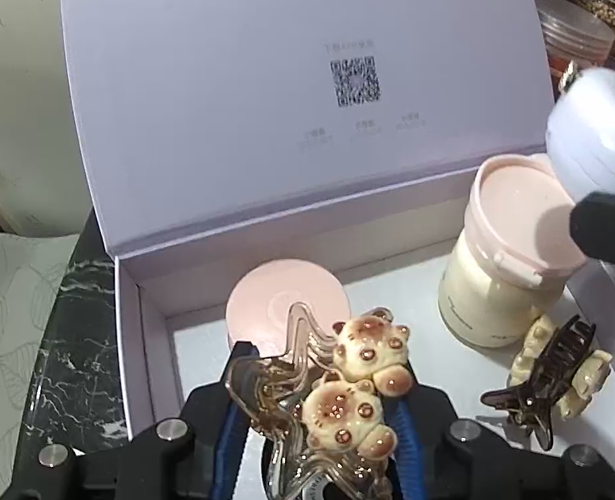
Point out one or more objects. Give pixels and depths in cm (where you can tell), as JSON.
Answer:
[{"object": "pink round lid", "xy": [266, 302], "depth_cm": 16.2}, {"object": "cream jar", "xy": [498, 283], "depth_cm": 14.4}, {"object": "clear star-shaped hair clip", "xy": [313, 407]}, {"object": "open white gift box", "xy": [148, 349], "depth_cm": 15.6}]

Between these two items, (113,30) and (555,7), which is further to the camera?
(555,7)

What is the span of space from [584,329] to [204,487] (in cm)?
13.9

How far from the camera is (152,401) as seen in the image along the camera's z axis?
0.140 m

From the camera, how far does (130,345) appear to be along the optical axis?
0.453 ft

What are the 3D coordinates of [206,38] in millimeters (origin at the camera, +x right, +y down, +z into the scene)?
(-39, -81, 137)

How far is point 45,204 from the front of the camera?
0.583 m

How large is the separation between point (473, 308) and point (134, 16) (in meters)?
0.183

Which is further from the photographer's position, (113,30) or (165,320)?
(165,320)

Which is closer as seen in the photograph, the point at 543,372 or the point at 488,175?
the point at 543,372

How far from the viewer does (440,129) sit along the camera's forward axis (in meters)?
0.164

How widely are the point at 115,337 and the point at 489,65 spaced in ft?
0.754

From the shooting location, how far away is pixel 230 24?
0.138 m

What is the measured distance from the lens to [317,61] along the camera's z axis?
0.483ft

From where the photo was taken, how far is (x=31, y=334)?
19.42 inches

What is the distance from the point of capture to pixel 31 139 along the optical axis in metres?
0.468

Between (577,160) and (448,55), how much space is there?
0.093m

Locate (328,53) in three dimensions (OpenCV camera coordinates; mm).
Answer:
(8, -78, 147)
